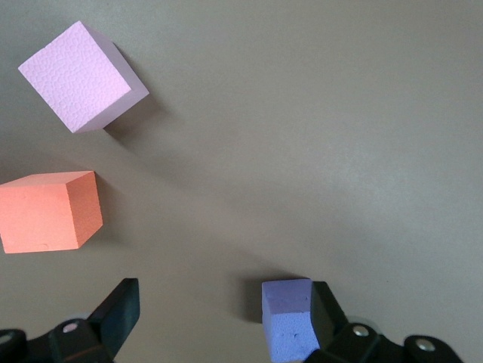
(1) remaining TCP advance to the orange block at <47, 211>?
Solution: 8.5 cm
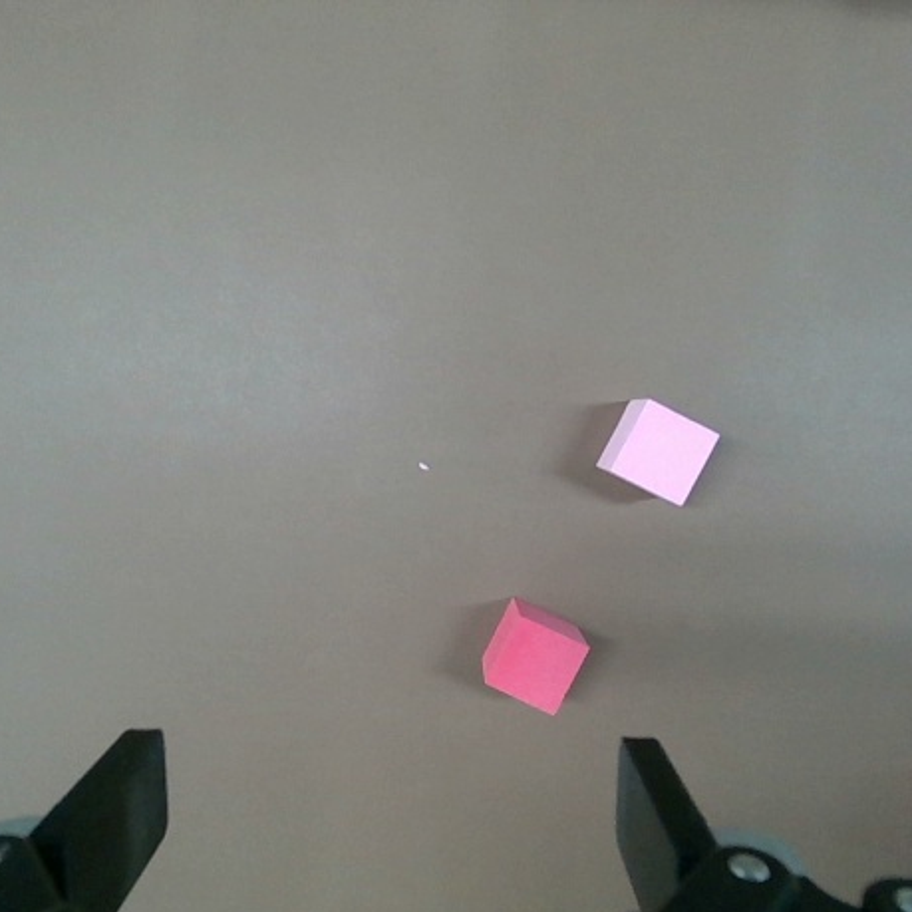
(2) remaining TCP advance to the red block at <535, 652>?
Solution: 41.3 cm
